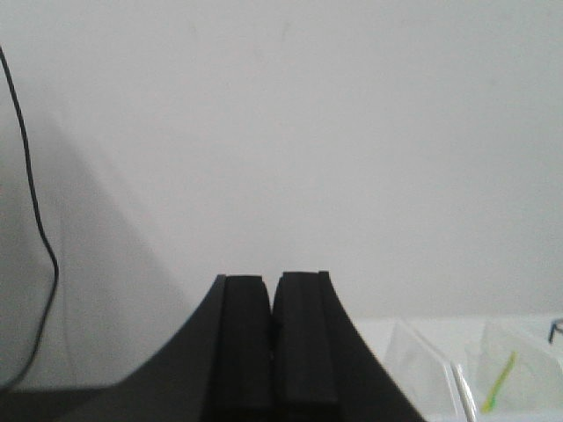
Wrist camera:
**distance from camera to the point at x=185, y=35 in cm? Roughly is fine. Leave out the unit.**
80

**How far is it from the point at x=259, y=265 over to the point at x=462, y=17 in cm? Roughly is fine. Leave out the unit.**
61

**Give the depth of the point at x=323, y=34 relative to the camera. Answer in cm. Roughly is fine. Leave out the unit.**
81

